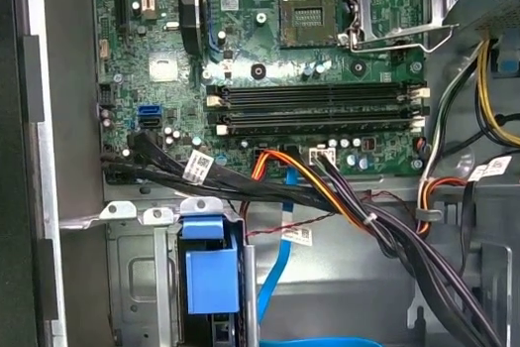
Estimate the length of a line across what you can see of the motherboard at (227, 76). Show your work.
Real span ≈ 24.4 cm
Endpoints: (98, 76), (423, 76)
Apparent span = 423 - 98 = 325 px
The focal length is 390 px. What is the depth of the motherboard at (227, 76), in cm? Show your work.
Depth = focal length * real span / apparent span = 390 * 24.4 / 325 = 29.3 cm
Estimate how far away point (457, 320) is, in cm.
19.9
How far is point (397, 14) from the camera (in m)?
0.290
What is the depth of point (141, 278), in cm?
31.8
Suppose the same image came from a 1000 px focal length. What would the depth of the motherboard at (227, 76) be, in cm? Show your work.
Depth = focal length * real span / apparent span = 1000 * 24.4 / 325 = 75.1 cm
